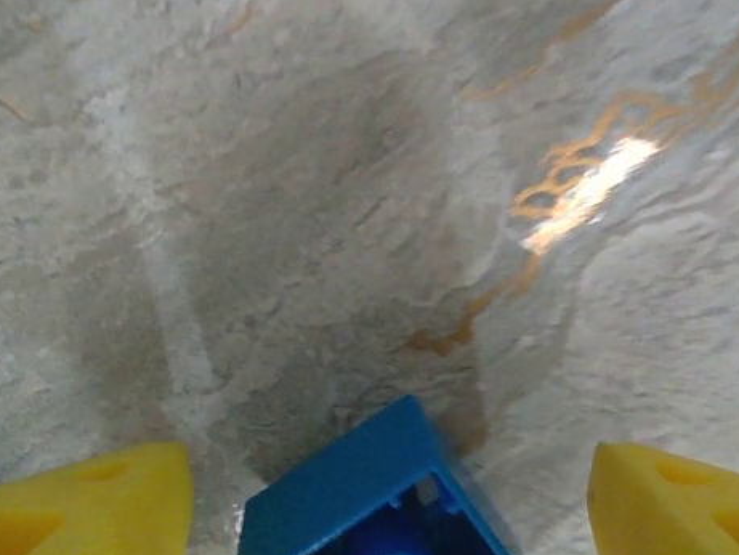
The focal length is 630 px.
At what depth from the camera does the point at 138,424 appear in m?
0.099

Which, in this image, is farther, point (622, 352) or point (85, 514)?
point (622, 352)

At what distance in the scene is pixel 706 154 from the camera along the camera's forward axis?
0.097 meters

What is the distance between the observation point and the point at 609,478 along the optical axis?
0.087 metres

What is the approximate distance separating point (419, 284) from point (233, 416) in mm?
36

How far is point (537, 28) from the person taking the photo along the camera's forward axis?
0.089 m

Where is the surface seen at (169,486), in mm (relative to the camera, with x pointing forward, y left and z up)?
(87, 27, -28)

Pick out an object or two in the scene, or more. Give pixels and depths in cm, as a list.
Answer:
- desk [342,98]: 8.9 cm
- blue brick [388,546]: 8.6 cm

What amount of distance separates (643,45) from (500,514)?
3.15 inches

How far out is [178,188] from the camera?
0.090 m

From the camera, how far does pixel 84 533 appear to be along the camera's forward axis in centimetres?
6.7

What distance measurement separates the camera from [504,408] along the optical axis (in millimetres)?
105

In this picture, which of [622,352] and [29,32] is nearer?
[29,32]

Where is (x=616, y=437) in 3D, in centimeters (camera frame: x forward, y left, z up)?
(10.9, -4.3, -2.7)

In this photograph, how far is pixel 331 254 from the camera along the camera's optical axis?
95 mm

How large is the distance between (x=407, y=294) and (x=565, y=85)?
0.129 ft

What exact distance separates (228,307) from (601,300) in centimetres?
5.9
